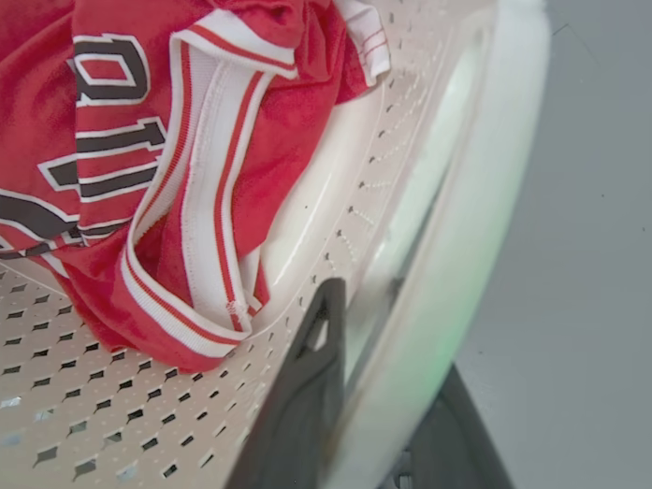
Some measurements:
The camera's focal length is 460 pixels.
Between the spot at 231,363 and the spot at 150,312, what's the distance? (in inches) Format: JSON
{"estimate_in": 1.8}

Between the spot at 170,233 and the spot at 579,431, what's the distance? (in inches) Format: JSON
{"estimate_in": 14.6}

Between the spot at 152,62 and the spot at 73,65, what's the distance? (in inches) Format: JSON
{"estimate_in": 1.2}

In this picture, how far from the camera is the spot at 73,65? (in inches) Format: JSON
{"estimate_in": 7.9}

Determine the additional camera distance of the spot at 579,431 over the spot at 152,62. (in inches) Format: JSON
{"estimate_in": 6.8}

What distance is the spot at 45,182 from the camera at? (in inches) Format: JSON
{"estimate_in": 8.1}

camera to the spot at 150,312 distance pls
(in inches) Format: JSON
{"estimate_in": 8.5}

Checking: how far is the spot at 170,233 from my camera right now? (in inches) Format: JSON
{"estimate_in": 9.0}

